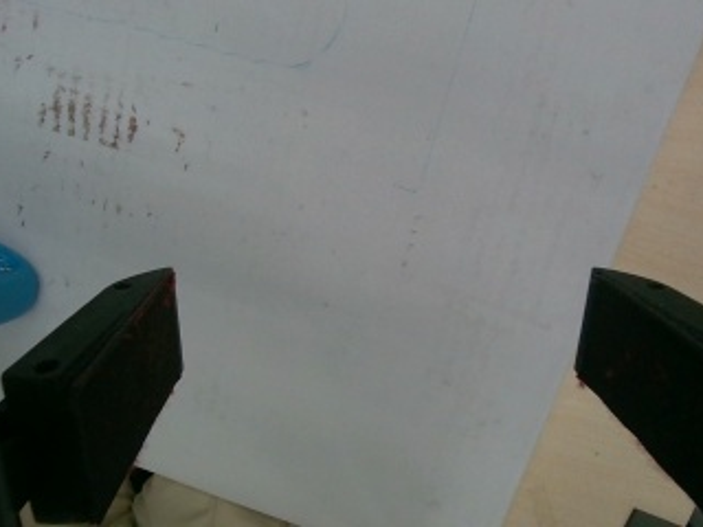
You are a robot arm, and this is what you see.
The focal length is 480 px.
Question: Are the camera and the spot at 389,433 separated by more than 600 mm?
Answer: no

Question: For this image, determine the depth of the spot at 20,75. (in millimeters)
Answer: around 316 mm

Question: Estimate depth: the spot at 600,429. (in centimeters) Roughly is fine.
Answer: around 33 cm

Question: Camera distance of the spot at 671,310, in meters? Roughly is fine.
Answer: around 0.08 m

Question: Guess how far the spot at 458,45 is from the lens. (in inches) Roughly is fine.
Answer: around 11 in

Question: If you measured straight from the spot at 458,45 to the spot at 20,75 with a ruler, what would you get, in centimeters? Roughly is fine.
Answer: around 29 cm

